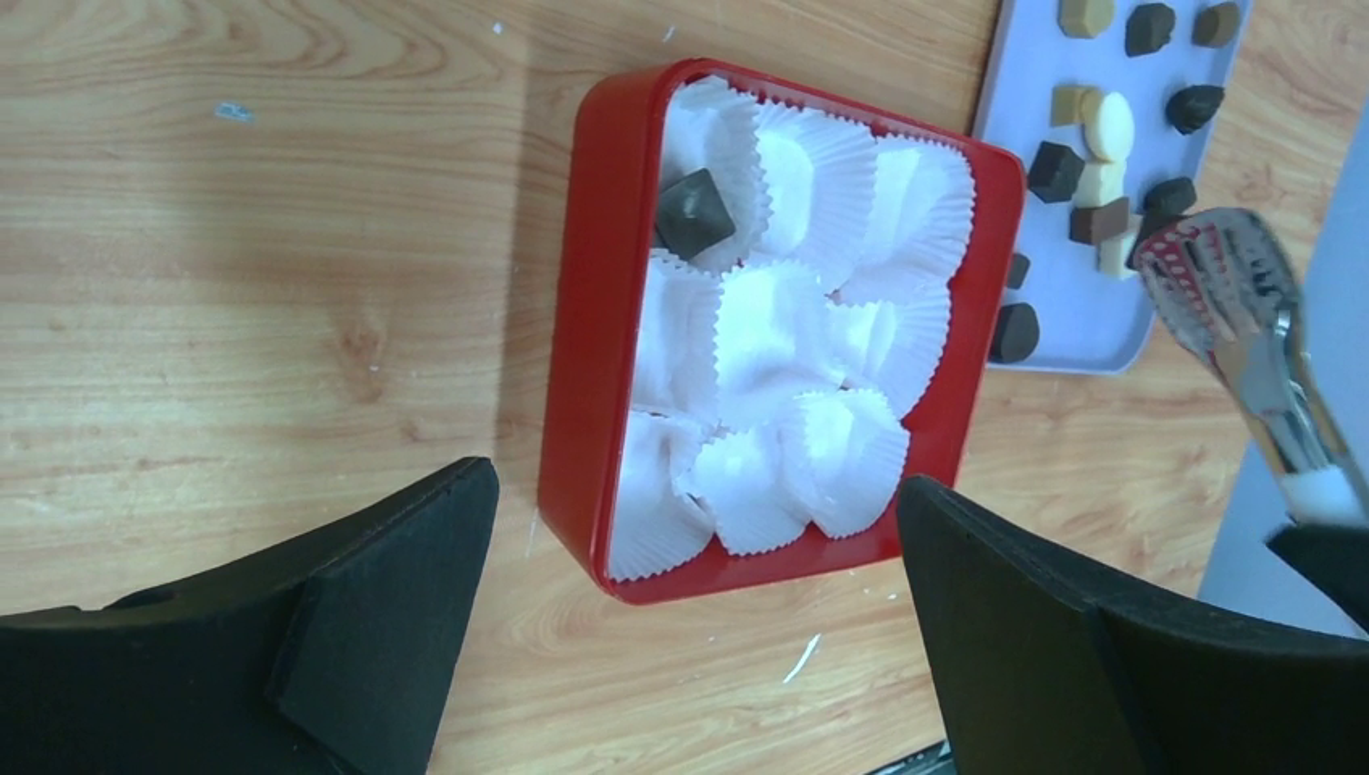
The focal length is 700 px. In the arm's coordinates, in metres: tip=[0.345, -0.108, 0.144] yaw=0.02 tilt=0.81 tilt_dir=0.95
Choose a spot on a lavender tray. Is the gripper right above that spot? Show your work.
Lavender tray: at (1095, 310)
Going straight down, the gripper lands at: (506, 365)
Gap right in the picture ≈ 0.387 m
Gap up in the picture ≈ -0.001 m
Picture right, in the arm's axes = (cos(yaw), sin(yaw)) = (cos(0.02), sin(0.02)) = (1.000, 0.020)
Picture up, in the arm's axes = (-sin(yaw), cos(yaw)) = (-0.020, 1.000)
Move = gap right × picture right + gap up × picture up = 0.387 × (1.000, 0.020) + (-0.001) × (-0.020, 1.000) = (0.387, 0.007) m
Goal = tip + move = (0.345, -0.108) + (0.387, 0.007) = (0.732, -0.101) m
Distance to move = √(0.387² + 0.007²) = 0.387 m
Lined up (within 0.02 m)? 0.387 ≥ 0.02, so no
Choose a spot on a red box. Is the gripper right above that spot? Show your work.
Red box: at (615, 157)
Going straight down, the gripper lands at: (506, 365)
Gap right in the picture ≈ 0.025 m
Gap up in the picture ≈ 0.073 m
Picture right, in the arm's axes = (cos(yaw), sin(yaw)) = (cos(0.02), sin(0.02)) = (1.000, 0.020)
Picture up, in the arm's axes = (-sin(yaw), cos(yaw)) = (-0.020, 1.000)
Move = gap right × picture right + gap up × picture up = 0.025 × (1.000, 0.020) + 0.073 × (-0.020, 1.000) = (0.024, 0.073) m
Goal = tip + move = (0.345, -0.108) + (0.024, 0.073) = (0.369, -0.035) m
Distance to move = √(0.024² + 0.073²) = 0.077 m
Lined up (within 0.02 m)? 0.077 ≥ 0.02, so no
